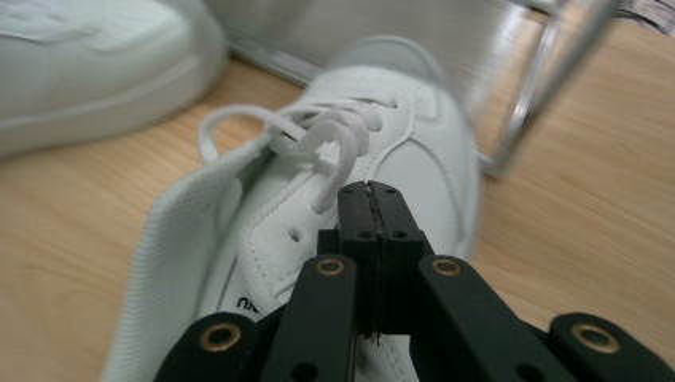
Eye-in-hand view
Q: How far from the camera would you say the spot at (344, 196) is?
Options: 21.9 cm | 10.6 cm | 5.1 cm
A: 10.6 cm
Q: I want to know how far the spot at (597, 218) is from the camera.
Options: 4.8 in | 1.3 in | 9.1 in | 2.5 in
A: 9.1 in
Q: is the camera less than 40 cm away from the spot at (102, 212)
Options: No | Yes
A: Yes
